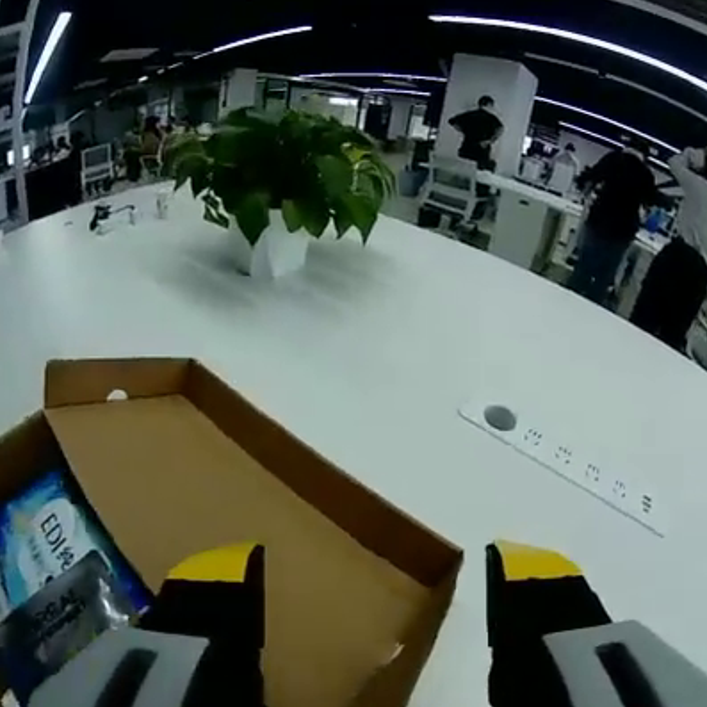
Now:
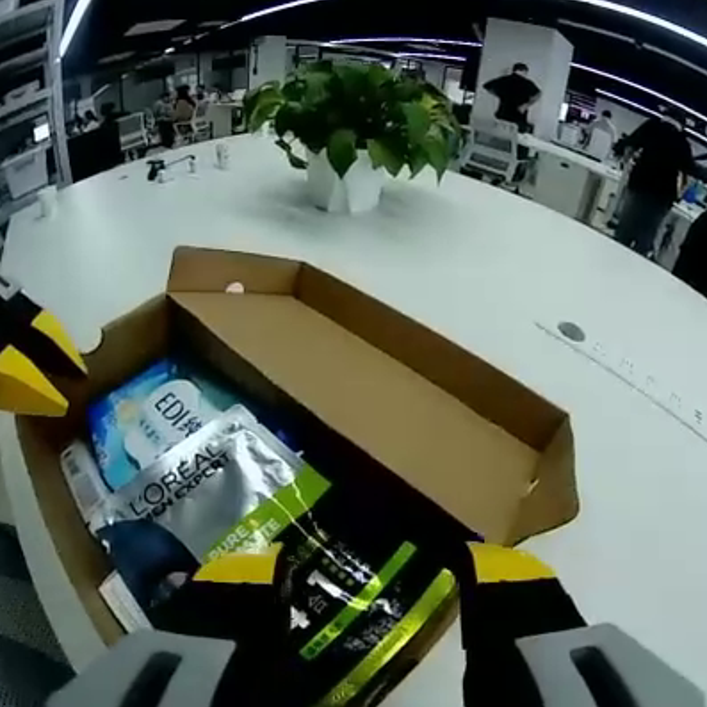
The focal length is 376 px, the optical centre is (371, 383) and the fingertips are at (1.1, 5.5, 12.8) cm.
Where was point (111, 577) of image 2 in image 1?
[8, 693]
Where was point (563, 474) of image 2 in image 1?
[427, 648]
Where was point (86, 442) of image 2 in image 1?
out of view
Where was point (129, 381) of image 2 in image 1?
[24, 491]
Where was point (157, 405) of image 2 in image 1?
[42, 525]
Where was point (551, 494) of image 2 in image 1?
[400, 678]
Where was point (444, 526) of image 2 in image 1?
out of view
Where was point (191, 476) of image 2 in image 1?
[57, 617]
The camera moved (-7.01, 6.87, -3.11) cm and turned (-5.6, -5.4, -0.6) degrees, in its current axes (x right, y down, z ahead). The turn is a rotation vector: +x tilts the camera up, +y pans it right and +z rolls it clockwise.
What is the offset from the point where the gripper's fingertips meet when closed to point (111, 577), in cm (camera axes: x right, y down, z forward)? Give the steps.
In image 1: (8, 693)
Lens distortion: too large to triangulate
Depth by eye ≈ 13.6 cm
Right of the camera ≈ -13.1 cm
Down from the camera ≈ 9.8 cm
From the fingertips = (right, down, depth) - fingertips = (-13.1, 9.8, 13.6) - (1.1, 5.5, 12.8) = (-14.2, 4.3, 0.8) cm
Between the fingers? no
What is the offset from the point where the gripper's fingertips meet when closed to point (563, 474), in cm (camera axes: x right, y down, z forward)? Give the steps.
In image 1: (427, 648)
Lens distortion: too large to triangulate
Depth by eye ≈ 18.0 cm
Right of the camera ≈ 10.4 cm
Down from the camera ≈ 4.9 cm
From the fingertips = (right, down, depth) - fingertips = (10.4, 4.9, 18.0) - (1.1, 5.5, 12.8) = (9.3, -0.6, 5.2) cm
Between the fingers? no
